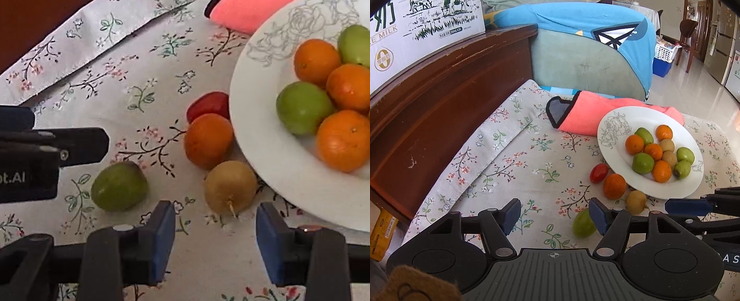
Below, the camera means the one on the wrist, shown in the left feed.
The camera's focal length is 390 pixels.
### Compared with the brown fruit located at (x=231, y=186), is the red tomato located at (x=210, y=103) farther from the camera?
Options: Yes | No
Yes

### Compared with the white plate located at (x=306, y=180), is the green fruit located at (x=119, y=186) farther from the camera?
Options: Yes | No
Yes

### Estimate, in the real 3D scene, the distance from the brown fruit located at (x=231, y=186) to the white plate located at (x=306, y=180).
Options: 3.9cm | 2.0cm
3.9cm

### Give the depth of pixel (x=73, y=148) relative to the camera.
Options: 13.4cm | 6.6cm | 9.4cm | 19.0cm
19.0cm

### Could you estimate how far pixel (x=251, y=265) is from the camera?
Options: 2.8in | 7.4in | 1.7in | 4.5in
7.4in

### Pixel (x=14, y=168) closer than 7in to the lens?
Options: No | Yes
Yes

